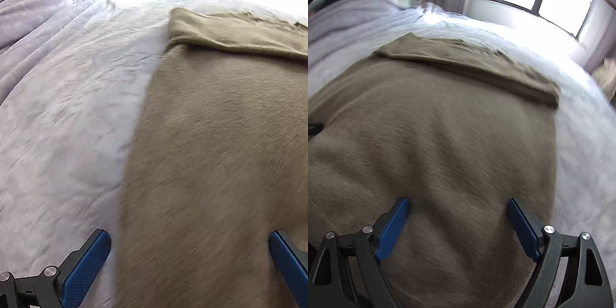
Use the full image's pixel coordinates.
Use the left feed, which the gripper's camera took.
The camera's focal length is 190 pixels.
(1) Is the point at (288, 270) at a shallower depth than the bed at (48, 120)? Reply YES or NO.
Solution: YES
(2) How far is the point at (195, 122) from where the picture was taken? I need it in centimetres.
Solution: 12.4
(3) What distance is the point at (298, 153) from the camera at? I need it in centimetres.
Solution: 9.5
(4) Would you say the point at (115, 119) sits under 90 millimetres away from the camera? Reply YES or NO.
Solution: NO
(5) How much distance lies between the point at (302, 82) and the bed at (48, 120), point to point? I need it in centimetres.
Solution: 25.0
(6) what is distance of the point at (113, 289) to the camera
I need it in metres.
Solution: 0.083
